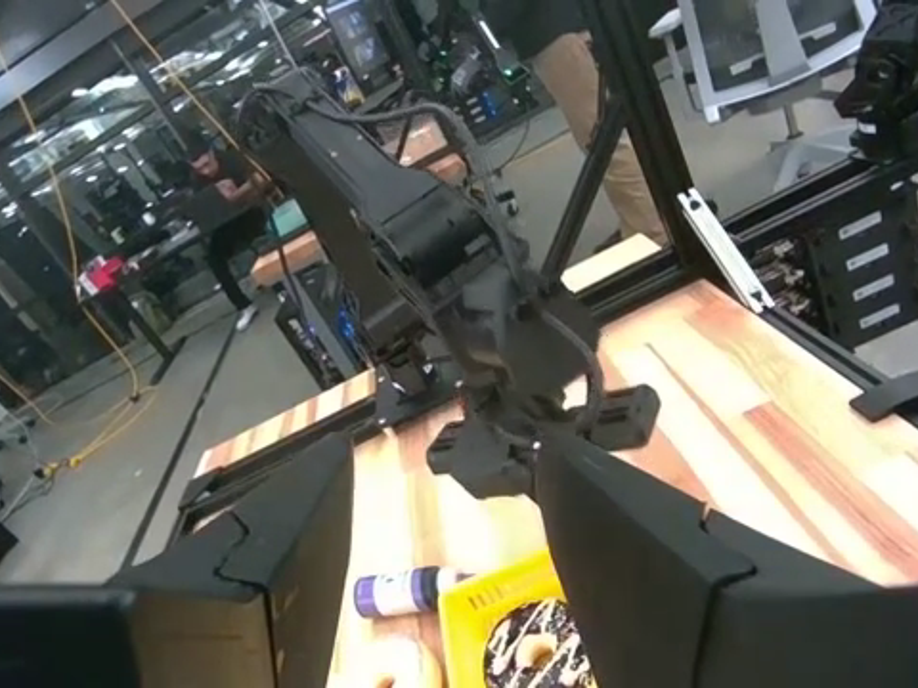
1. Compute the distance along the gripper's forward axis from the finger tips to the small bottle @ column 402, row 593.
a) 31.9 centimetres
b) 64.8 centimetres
a) 31.9 centimetres
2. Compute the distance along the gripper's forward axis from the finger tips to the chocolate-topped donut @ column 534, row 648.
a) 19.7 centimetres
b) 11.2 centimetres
a) 19.7 centimetres
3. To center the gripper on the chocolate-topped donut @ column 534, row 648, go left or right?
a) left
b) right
b) right
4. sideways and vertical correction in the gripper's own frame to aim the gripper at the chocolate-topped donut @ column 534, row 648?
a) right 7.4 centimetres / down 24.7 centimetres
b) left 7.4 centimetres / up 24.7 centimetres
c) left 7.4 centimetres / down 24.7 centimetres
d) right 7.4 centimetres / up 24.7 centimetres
a) right 7.4 centimetres / down 24.7 centimetres
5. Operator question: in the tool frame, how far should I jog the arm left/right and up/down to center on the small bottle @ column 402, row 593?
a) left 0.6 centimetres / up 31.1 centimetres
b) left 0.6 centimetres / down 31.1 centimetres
b) left 0.6 centimetres / down 31.1 centimetres
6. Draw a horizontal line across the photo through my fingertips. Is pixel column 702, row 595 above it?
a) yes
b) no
b) no
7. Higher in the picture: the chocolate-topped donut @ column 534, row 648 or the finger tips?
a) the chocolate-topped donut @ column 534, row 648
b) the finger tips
b) the finger tips
